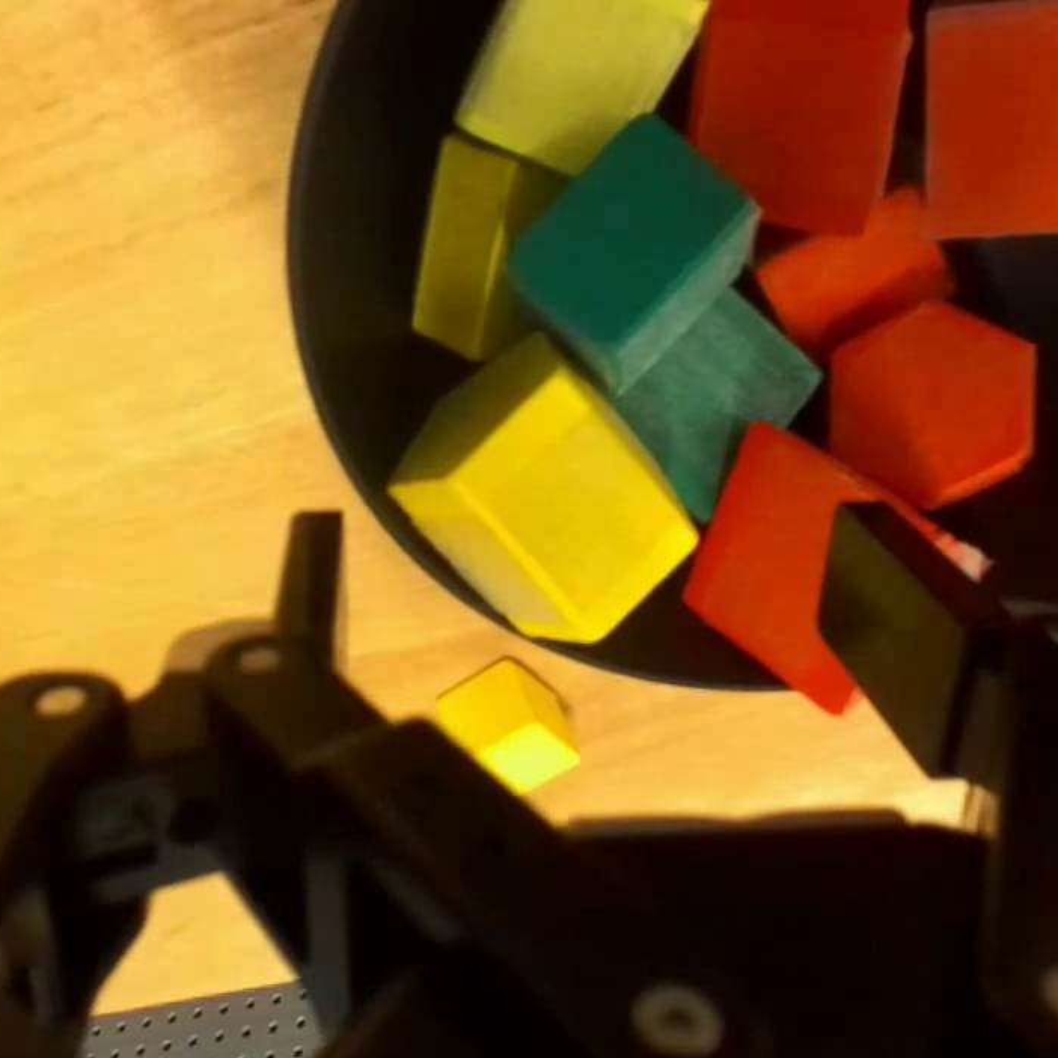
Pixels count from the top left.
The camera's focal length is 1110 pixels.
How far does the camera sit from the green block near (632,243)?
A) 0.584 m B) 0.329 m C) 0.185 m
C) 0.185 m
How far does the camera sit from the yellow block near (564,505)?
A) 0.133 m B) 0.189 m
B) 0.189 m
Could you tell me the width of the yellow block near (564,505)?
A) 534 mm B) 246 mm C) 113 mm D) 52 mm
D) 52 mm
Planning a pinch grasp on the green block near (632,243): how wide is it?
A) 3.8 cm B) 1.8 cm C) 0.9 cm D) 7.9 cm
A) 3.8 cm
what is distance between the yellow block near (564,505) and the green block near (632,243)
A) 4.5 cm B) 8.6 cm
A) 4.5 cm
